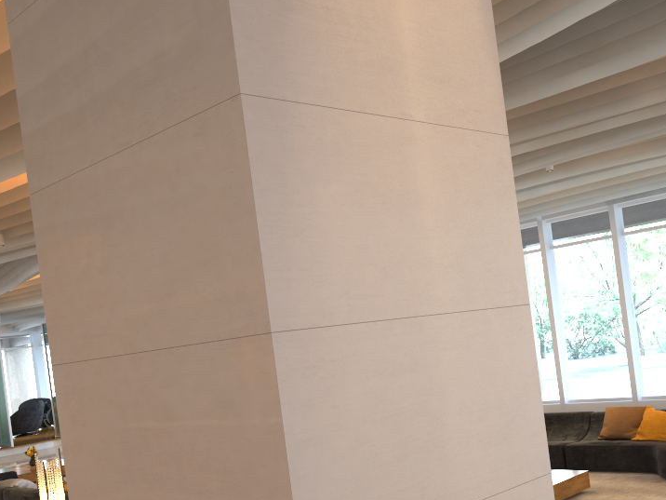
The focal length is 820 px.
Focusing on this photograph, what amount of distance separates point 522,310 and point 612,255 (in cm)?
1178

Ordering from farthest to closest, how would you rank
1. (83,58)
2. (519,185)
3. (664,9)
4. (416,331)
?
(519,185) → (664,9) → (83,58) → (416,331)

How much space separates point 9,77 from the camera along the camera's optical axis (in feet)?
18.6

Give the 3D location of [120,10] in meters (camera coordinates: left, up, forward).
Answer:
(0.64, 0.71, 2.60)

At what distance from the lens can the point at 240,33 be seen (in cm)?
224

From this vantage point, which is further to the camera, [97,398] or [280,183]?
[97,398]

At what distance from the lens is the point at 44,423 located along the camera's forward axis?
1069 inches

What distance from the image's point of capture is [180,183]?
2401 millimetres

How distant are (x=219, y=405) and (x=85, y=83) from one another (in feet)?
3.87

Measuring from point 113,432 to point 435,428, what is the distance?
1.07 m

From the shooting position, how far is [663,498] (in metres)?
7.28

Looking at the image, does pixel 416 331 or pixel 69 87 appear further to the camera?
pixel 69 87

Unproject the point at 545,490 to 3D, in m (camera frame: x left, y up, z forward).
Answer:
(-0.77, -0.87, 2.90)

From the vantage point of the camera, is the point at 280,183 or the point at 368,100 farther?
the point at 368,100

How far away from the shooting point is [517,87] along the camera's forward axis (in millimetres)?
6613

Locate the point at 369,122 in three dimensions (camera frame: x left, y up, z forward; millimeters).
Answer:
(-112, 381, 2545)

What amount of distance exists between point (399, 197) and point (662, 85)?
517 centimetres

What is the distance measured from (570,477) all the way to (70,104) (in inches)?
253

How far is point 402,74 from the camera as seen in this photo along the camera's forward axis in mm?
2695

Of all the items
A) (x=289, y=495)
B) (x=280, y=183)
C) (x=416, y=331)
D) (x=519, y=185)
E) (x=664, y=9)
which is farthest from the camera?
(x=519, y=185)

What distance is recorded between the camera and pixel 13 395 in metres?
28.5

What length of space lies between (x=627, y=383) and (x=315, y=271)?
41.9 feet

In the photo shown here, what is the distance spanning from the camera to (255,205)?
217cm
